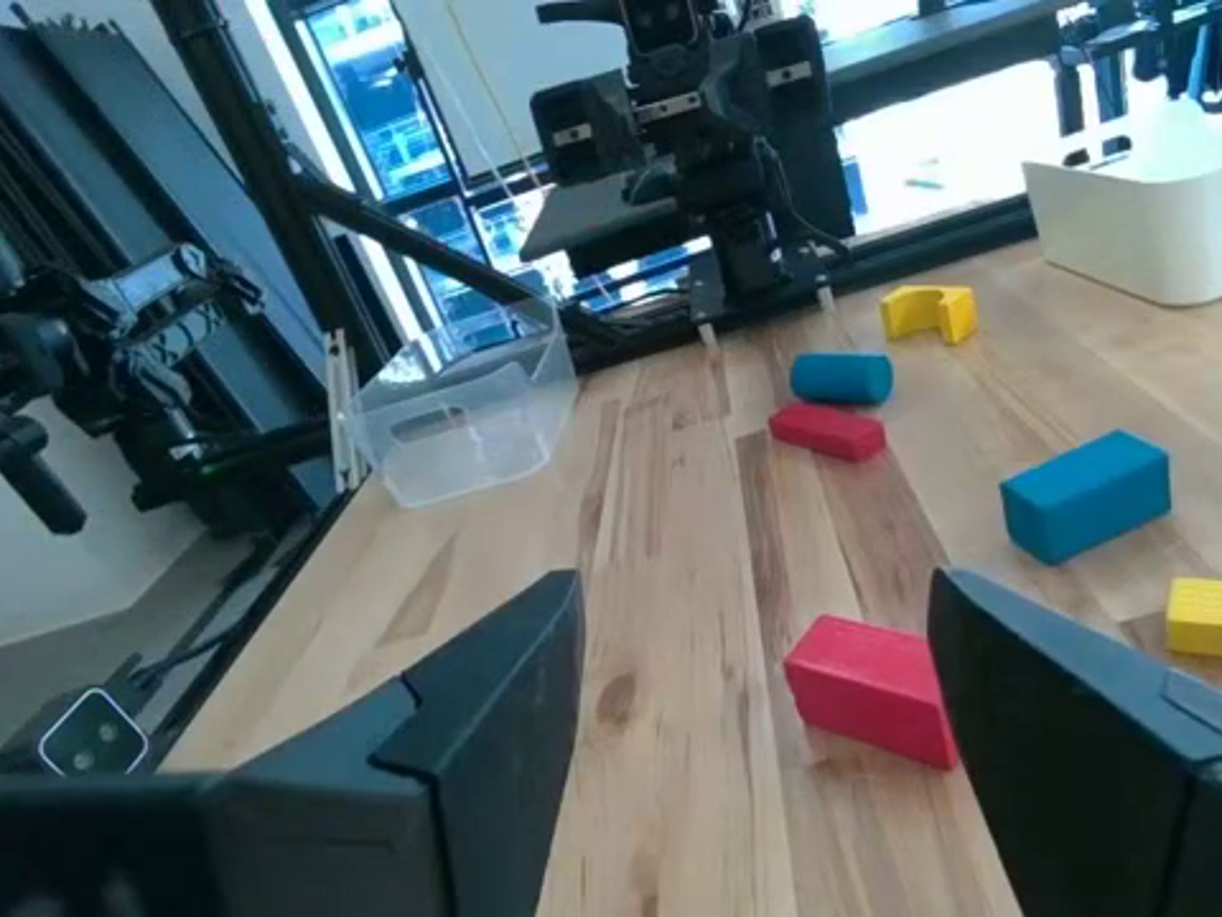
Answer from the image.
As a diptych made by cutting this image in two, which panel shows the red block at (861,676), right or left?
Right.
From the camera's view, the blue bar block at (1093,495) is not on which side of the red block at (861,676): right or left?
Left.
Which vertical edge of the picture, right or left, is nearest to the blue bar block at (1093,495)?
Right.
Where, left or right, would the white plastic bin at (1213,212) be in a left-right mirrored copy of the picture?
Left.
